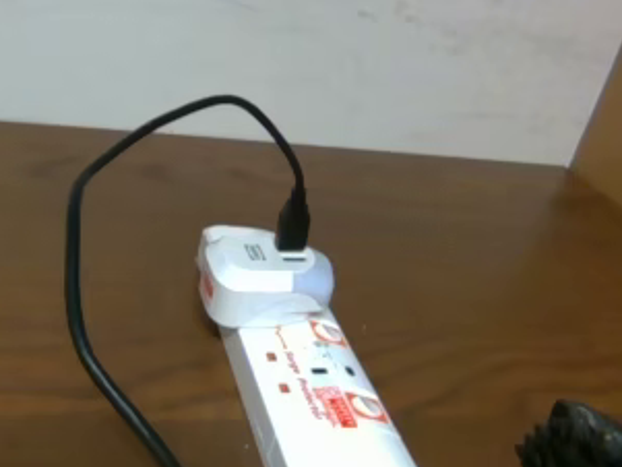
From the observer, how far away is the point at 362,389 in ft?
1.108

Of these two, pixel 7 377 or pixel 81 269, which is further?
pixel 81 269

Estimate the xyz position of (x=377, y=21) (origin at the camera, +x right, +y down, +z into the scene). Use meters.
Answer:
(0.057, -0.192, 0.626)

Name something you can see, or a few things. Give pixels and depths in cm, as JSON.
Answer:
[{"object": "white adapter", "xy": [253, 271], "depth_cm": 35.4}, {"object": "socket", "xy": [317, 406], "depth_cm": 31.9}]

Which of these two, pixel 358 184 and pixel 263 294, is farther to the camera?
pixel 358 184

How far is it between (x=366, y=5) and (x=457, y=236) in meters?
0.221

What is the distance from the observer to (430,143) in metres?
0.718

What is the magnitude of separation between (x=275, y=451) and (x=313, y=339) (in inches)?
2.90

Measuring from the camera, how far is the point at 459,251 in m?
0.548

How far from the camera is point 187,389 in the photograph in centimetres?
33.7

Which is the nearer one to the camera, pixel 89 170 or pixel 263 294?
pixel 263 294

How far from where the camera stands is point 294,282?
36.4cm

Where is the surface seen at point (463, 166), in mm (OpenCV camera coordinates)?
(150, -68, 717)

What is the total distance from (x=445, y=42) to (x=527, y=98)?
0.398 ft

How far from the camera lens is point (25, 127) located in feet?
1.821

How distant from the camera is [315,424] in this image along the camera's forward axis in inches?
12.14

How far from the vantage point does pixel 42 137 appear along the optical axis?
0.546 m

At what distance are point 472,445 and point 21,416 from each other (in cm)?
22.6
